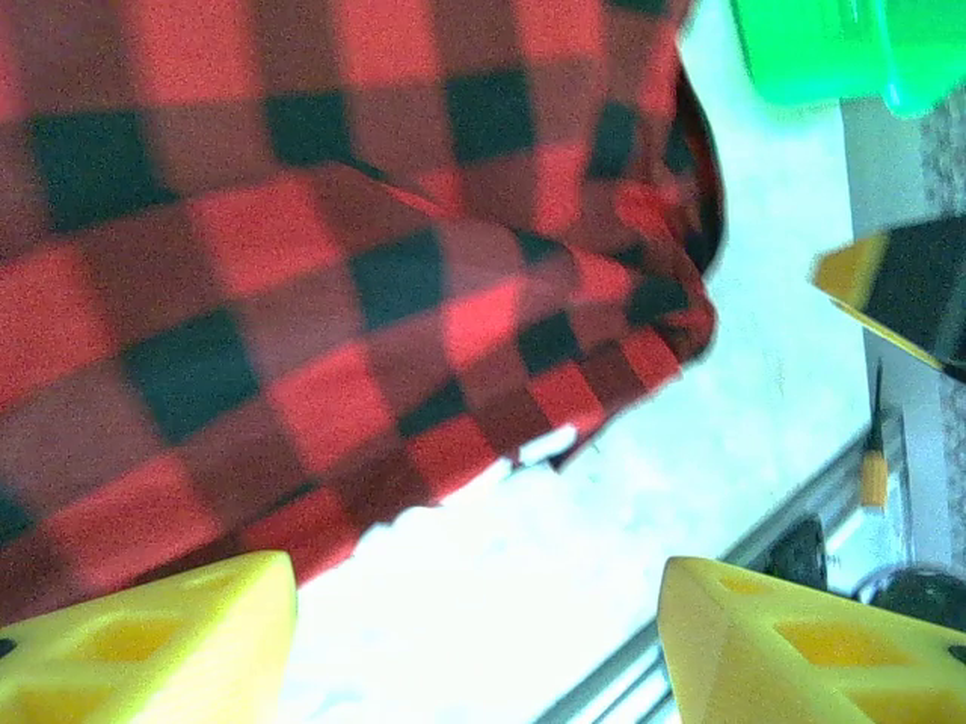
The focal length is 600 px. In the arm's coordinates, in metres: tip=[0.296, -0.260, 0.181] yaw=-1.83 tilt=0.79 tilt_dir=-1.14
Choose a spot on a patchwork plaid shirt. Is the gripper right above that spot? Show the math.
Patchwork plaid shirt: at (334, 249)
Where the gripper would land: (222, 465)
Error right in the picture: about 0.029 m
Error up in the picture: about 0.076 m
Picture right, in the arm's axes = (cos(yaw), sin(yaw)) = (cos(-1.83), sin(-1.83)) = (-0.256, -0.967)
Picture up, in the arm's axes = (-sin(yaw), cos(yaw)) = (0.967, -0.256)
Move = error right * picture right + error up * picture up = 0.029 * (-0.256, -0.967) + 0.076 * (0.967, -0.256) = (0.066, -0.047) m
New position = tip + move = (0.296, -0.260) + (0.066, -0.047) = (0.362, -0.307) m
Distance to move = sqrt(0.066^2 + (-0.047)^2) = 0.081 m
Lined up (within 0.02 m)? 0.081 >= 0.02, so no
